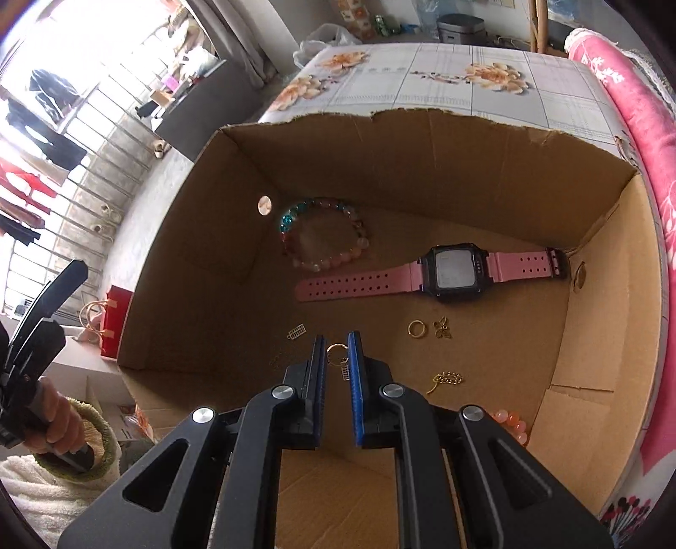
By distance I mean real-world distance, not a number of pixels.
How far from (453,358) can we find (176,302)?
226mm

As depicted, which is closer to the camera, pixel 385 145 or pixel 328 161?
pixel 385 145

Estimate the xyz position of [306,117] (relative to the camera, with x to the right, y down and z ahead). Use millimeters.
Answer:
(-18, -104, 143)

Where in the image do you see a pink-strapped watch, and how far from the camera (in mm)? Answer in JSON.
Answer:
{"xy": [458, 272], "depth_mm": 170}

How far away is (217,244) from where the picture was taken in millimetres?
219

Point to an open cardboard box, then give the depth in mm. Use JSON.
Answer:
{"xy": [422, 139], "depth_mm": 128}

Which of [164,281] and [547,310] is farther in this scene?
[164,281]

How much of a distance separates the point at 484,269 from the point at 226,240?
21.9cm

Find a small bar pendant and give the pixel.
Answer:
(346, 373)

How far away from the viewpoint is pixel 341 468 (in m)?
0.156

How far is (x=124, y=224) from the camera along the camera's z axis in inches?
65.19

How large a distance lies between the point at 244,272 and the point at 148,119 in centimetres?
246.5

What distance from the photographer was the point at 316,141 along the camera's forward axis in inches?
6.45

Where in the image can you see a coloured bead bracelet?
[323, 235]

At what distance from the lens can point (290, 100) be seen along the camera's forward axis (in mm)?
353

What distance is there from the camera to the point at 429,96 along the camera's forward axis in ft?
0.843

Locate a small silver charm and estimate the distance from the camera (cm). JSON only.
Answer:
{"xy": [295, 332], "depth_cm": 22.1}

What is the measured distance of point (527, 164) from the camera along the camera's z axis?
10.3cm

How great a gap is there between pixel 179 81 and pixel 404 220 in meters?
1.740

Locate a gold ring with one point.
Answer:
[416, 328]

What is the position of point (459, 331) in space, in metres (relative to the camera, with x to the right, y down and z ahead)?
(0.091, 0.038, 0.172)

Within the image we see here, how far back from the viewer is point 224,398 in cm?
20.7

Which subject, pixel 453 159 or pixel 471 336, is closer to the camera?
pixel 453 159
